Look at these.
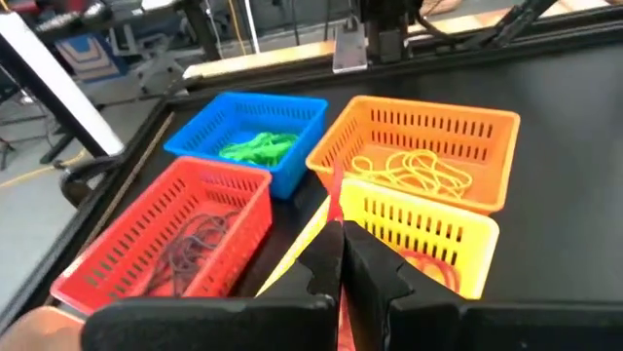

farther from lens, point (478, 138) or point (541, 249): point (478, 138)
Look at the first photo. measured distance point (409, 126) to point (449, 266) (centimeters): 15
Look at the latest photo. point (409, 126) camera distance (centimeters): 32
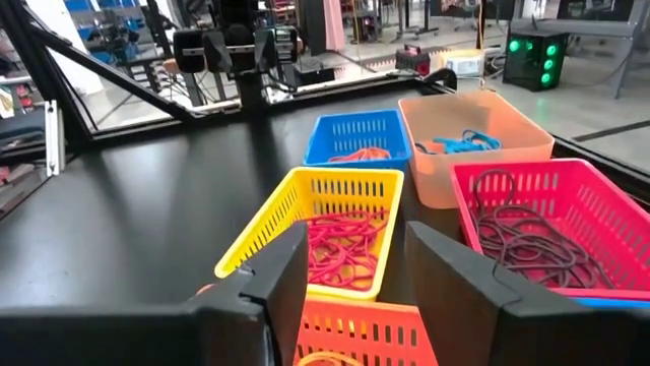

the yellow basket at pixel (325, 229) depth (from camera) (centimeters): 31
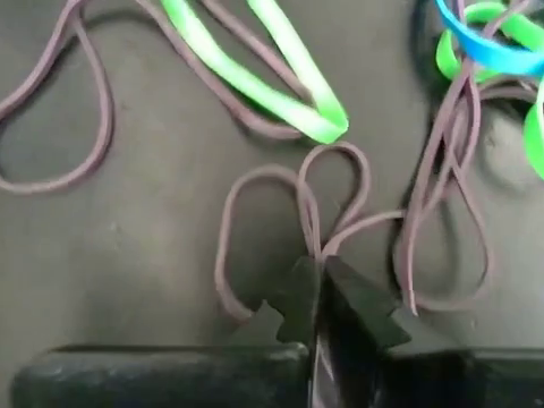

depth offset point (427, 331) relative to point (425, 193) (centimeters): -5
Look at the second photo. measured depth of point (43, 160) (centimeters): 69
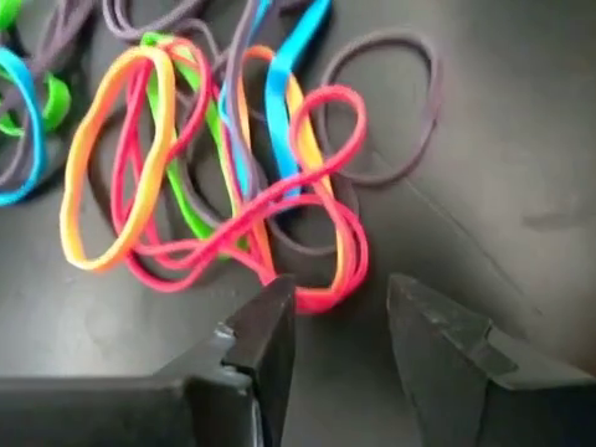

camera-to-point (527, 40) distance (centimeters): 11
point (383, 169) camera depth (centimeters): 12
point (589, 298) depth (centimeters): 10
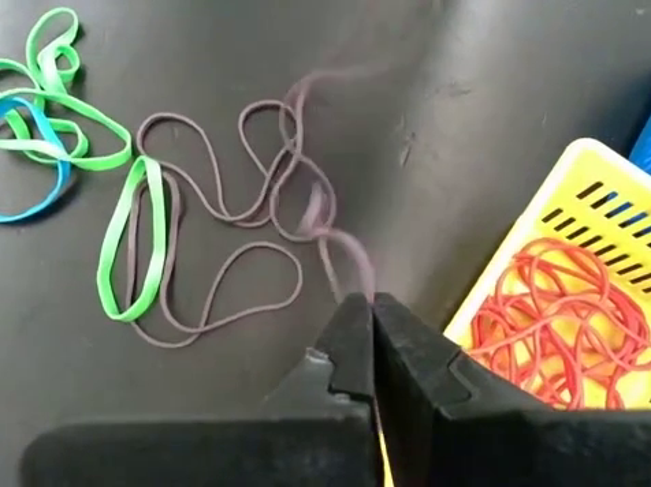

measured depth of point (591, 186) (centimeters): 18
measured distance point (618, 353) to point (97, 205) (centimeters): 25
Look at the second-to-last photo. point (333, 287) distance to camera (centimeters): 11
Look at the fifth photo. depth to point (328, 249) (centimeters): 22
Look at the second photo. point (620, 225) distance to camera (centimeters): 23
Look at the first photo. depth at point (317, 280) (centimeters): 6
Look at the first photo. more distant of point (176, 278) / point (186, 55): point (186, 55)
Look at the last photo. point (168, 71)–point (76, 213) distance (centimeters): 9
